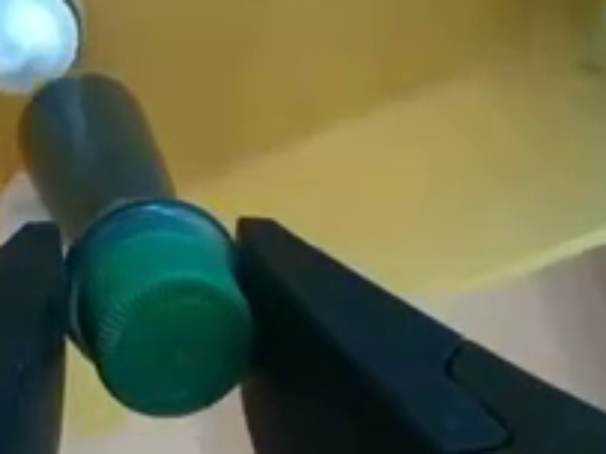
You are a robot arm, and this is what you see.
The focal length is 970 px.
The green cap near (153, 321) and point (377, 34): which of them is farther from the lens?
Answer:
point (377, 34)
Say the depth of point (282, 440). Give it in inches. Leave out the unit.
Answer:
3.8
Need the closer of point (156, 434) and point (526, 132) to the camera.
Answer:
point (526, 132)
Give the depth of point (311, 324) relative to the camera. Give it in inches. Leave out the unit.
Answer:
3.4
From this vantage point, how far off is point (583, 49) in inches? Leave out the unit.
Answer:
7.5
How far from the camera would you say point (455, 309) is in inches? Leave out the unit.
Answer:
8.2
Estimate, in the real 3D scene, the distance from point (311, 324) to the green cap near (153, 321). Give it in inches. Leave out the unit.
Answer:
0.6
